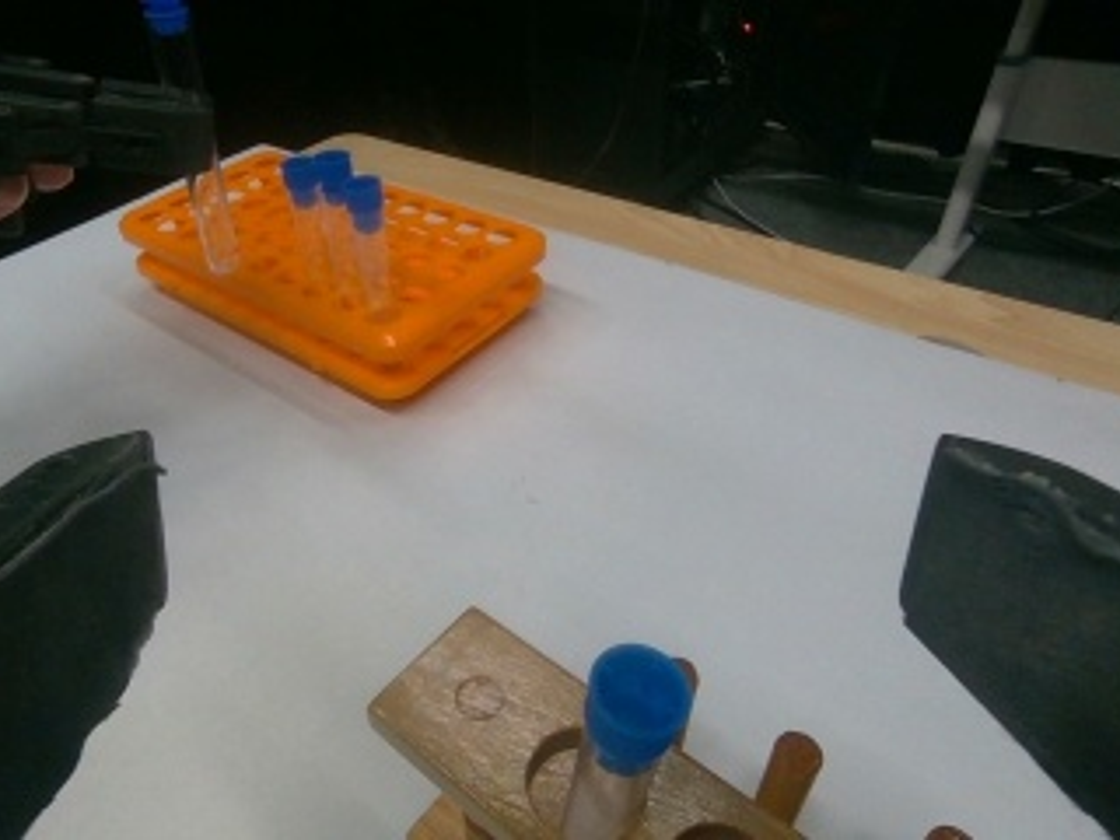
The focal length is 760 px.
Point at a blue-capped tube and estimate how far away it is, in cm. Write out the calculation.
Position in the image: (638, 705)
Opposite edges: (581, 737), (664, 753)
Span in the image = √((664 − 581)² + (753 − 737)²) = 85 px
Real span ≈ 1.4 cm
Depth = focal length × real span ÷ span in the image = 760 × 1.4 ÷ 85 = 12.5 cm
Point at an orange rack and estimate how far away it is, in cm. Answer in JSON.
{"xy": [463, 253], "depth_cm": 39.4}
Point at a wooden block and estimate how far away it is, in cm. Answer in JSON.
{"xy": [477, 712], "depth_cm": 16.0}
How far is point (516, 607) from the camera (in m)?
0.281
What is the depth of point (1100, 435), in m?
0.318
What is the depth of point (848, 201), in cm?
181.6
